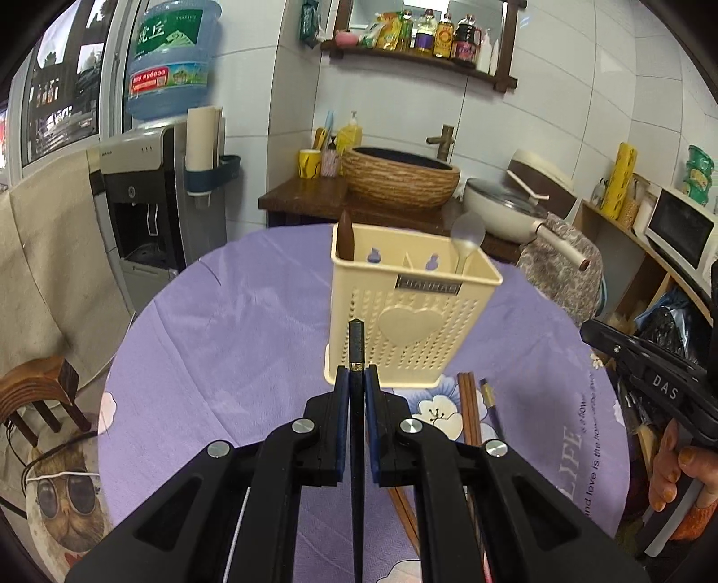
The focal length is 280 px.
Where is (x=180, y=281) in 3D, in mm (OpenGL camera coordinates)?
(-284, 33, -374)

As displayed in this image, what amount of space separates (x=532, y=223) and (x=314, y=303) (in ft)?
2.096

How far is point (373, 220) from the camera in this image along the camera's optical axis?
0.720 metres

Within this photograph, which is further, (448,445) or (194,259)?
(194,259)

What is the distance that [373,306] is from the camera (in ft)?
0.714

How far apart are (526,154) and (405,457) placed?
1.086m

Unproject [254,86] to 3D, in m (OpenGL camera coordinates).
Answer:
(-0.302, 0.631, -0.575)

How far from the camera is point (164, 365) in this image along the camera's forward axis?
25.8 cm

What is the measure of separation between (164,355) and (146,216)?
62.7cm

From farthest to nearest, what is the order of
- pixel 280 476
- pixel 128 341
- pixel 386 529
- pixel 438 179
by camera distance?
1. pixel 438 179
2. pixel 128 341
3. pixel 386 529
4. pixel 280 476

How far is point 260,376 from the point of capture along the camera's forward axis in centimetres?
27.9

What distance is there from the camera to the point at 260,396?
26.0cm

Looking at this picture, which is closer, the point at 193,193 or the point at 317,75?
the point at 193,193

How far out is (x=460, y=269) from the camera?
258 millimetres

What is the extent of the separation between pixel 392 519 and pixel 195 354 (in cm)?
27.3

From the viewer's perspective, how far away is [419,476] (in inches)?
2.32

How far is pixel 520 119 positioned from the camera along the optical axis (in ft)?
2.629

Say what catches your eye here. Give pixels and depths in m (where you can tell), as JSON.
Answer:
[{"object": "dark chopstick", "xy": [357, 341], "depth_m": 0.130}, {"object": "cream holder", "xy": [413, 314], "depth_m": 0.222}, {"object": "purple cloth", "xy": [225, 323], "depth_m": 0.327}, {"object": "brown handle", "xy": [346, 242], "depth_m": 0.238}, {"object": "clear spoon", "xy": [467, 237]}]
